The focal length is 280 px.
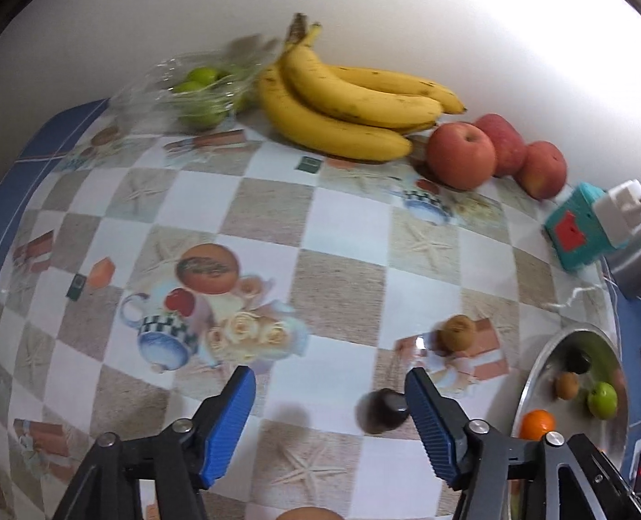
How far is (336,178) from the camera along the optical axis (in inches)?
9.55

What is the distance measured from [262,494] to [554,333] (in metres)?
0.287

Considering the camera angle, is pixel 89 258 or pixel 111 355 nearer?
pixel 111 355

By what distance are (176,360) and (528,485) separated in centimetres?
20.0

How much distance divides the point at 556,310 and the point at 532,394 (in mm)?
98

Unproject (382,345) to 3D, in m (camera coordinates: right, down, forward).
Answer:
(0.042, 0.058, 0.179)

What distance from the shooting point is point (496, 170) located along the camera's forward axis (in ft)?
0.884

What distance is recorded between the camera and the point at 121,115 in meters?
0.249

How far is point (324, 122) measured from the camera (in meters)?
0.239

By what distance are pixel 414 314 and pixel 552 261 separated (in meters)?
0.203

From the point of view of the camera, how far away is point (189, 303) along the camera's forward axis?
18.2 cm

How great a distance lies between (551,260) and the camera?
0.236 m

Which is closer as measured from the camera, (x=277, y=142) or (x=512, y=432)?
(x=512, y=432)

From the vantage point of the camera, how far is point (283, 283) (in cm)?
19.4

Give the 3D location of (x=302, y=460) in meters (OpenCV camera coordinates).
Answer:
(-0.012, 0.123, 0.140)

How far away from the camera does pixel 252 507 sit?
4.74 inches

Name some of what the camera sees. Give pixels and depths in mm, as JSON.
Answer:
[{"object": "small brown longan", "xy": [458, 333], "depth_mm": 166}, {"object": "steel basin", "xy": [527, 394], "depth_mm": 138}, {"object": "dark cherry", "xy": [379, 412], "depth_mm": 147}, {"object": "checked tablecloth", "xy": [346, 230], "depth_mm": 216}]

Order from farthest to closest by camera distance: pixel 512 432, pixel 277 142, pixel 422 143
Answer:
pixel 422 143, pixel 277 142, pixel 512 432
